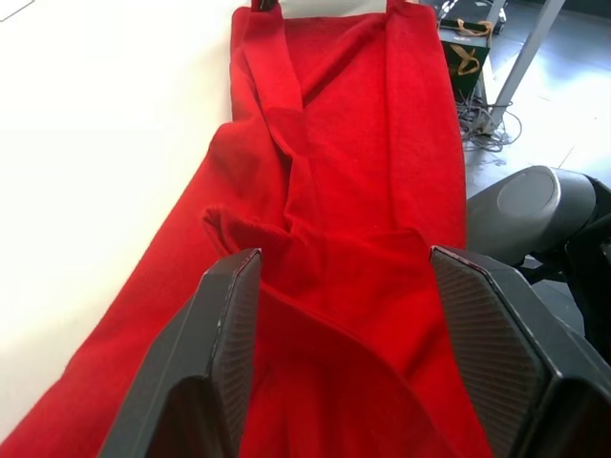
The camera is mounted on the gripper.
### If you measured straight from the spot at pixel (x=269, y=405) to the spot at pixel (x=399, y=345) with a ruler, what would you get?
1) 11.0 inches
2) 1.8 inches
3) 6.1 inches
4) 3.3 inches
2)

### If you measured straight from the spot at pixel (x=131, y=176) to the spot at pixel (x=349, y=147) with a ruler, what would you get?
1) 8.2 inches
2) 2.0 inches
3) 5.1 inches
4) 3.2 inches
3)

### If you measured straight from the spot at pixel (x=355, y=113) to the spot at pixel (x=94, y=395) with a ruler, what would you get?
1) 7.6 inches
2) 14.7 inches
1)

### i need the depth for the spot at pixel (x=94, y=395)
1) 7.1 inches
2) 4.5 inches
2)

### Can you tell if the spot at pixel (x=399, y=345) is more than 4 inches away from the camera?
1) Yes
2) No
1)

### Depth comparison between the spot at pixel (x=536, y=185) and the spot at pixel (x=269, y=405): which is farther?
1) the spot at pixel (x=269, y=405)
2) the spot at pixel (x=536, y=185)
2)

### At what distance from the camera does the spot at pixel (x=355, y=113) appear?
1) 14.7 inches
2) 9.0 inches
2)

